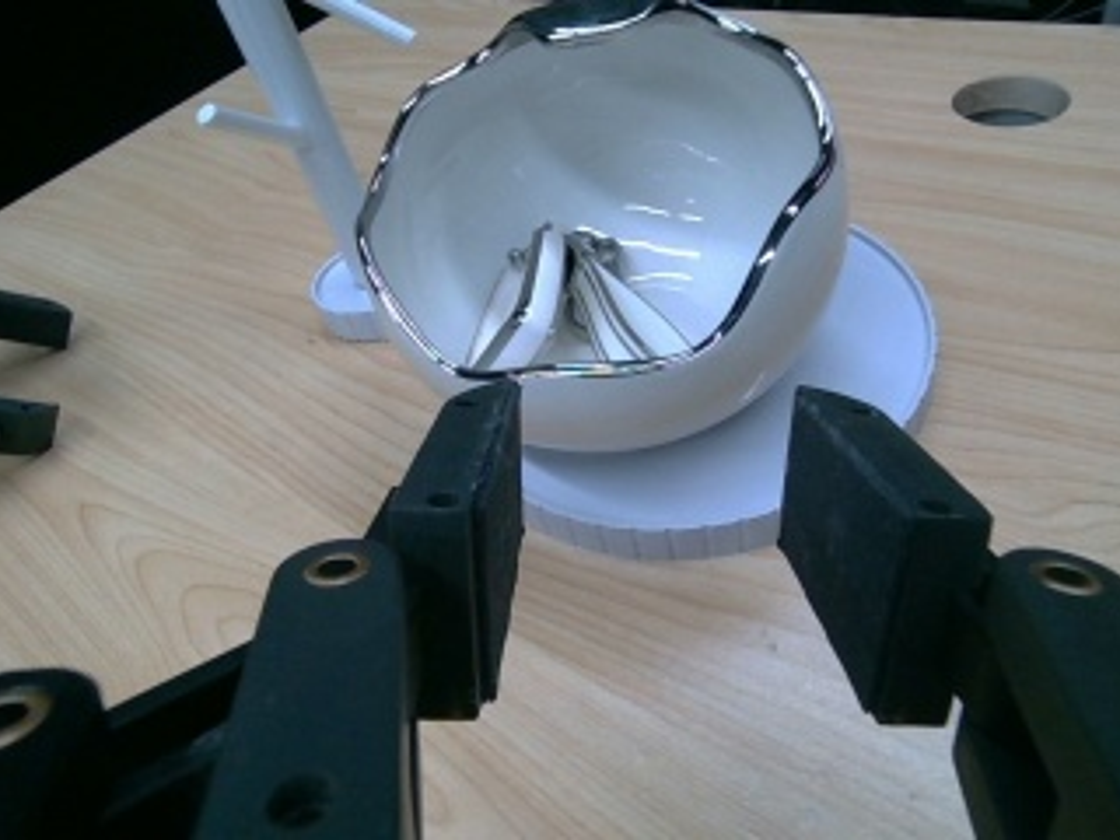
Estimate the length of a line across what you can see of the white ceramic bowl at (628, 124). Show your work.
Physical size: about 13.2 cm
Edge pixels: (358, 225), (845, 225)
Size in the image = 845 - 358 = 487 px
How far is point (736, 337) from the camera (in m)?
0.179
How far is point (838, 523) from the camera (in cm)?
8.9
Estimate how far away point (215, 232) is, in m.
0.417
